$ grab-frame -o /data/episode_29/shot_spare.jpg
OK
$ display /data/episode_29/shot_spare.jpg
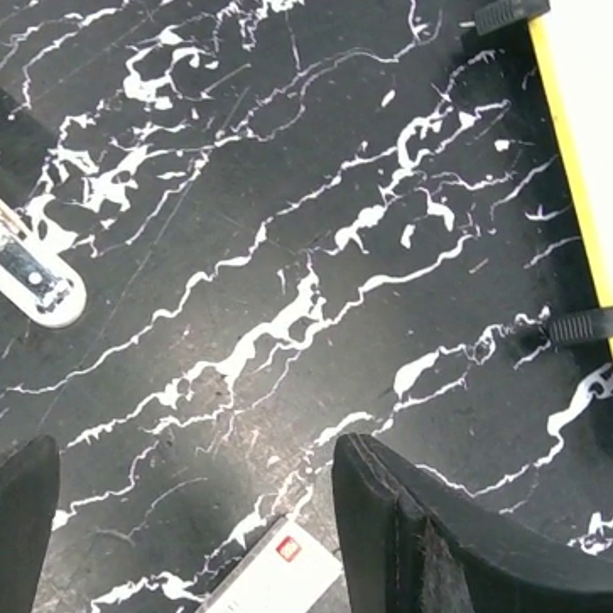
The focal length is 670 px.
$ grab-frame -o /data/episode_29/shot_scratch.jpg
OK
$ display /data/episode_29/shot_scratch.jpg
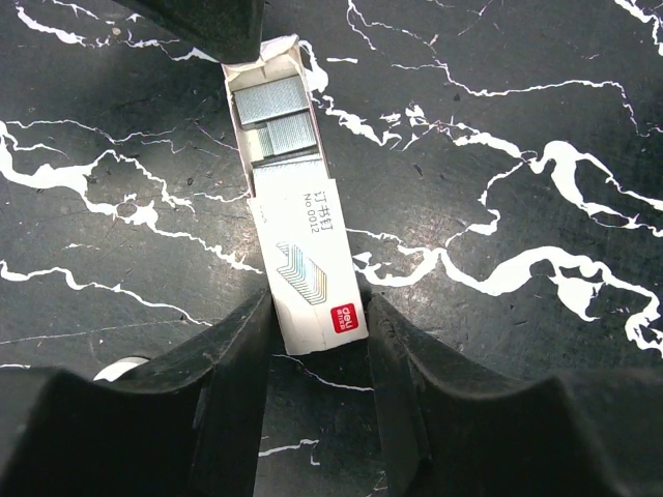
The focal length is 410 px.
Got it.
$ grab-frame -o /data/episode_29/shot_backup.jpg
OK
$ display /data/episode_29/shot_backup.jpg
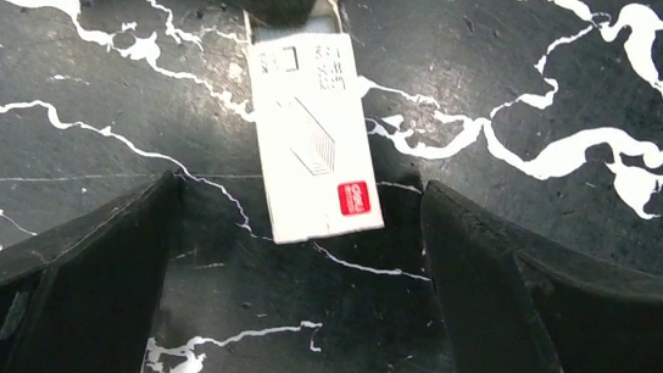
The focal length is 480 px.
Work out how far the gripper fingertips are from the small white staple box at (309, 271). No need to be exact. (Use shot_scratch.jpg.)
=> 2 centimetres
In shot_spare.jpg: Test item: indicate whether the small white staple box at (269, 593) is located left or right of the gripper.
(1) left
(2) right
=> 2
